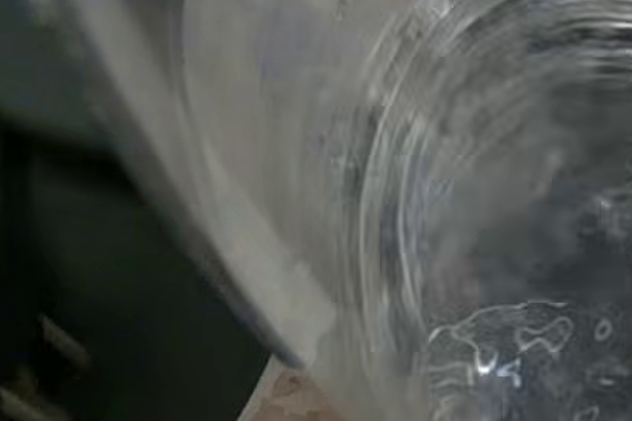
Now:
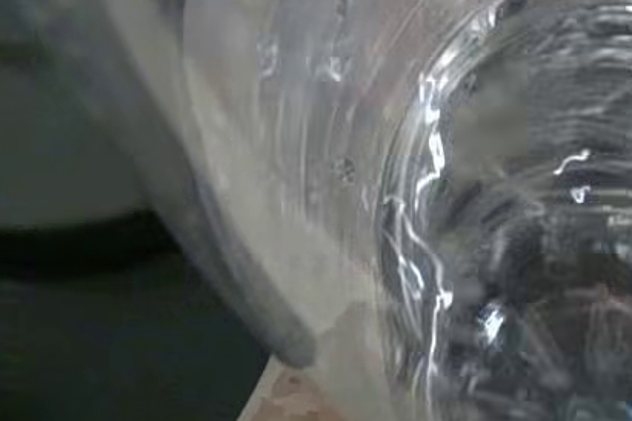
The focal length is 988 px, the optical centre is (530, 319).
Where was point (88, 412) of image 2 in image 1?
[183, 315]
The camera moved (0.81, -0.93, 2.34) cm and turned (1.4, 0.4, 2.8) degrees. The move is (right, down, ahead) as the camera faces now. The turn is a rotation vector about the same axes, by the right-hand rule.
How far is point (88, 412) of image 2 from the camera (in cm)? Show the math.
Same point in image 1: (183, 315)
Lens distortion: small
Without the rotation = (183, 315) rotated by (-1.4, -0.4, -2.8) degrees = (176, 356)
Disparity in x = 176 − 88 = 88 px
Pixels from centre = 176 − 530 = -354 px
Depth = (focal length × move right − pixels from centre × move ahead) / disparity = (988 × 0.81 − (-354) × 2.34) / 88 = (800.28 − (-828.36)) / 88 = 1628.64 / 88 = 18.5 cm
